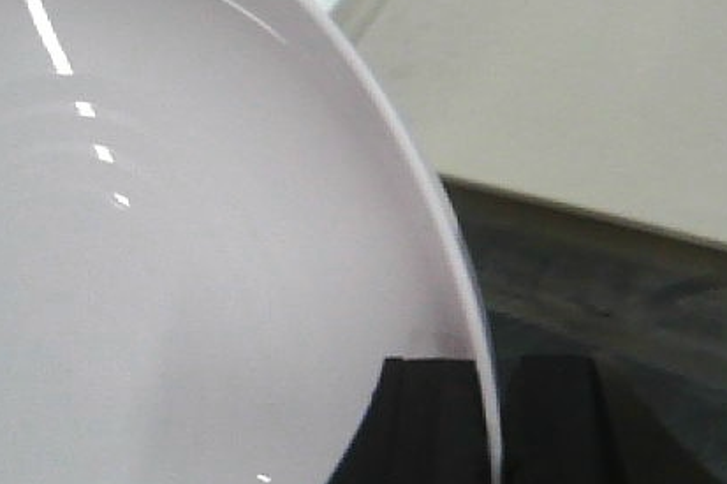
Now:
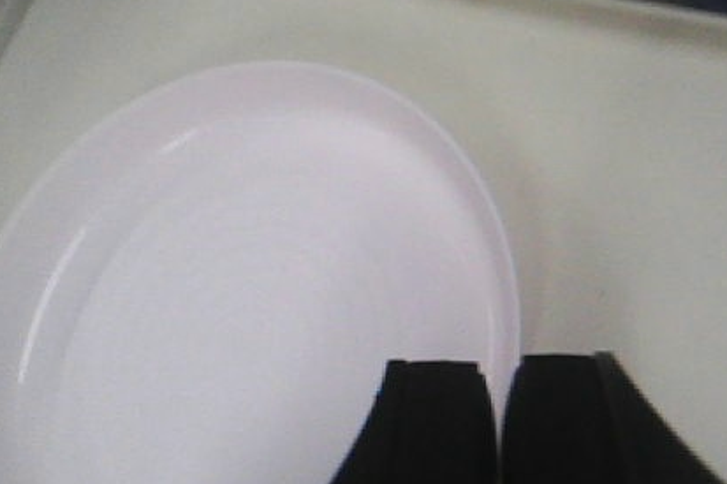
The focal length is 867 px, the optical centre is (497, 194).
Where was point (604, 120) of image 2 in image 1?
out of view
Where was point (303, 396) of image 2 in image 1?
out of view
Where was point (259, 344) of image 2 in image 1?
[696, 15]
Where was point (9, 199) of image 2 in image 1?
out of view
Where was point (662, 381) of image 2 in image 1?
out of view
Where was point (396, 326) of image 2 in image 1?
out of view
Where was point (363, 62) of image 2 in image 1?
out of view
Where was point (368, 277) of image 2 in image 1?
out of view
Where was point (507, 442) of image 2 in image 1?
on the gripper
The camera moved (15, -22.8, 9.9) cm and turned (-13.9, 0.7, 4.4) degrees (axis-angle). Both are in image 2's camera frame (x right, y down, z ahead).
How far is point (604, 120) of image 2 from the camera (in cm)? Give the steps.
In image 1: out of view, so can't triangulate
Estimated depth ≈ 26.9 cm
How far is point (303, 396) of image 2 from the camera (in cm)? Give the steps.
In image 1: out of view, so can't triangulate
Estimated depth ≈ 25.9 cm
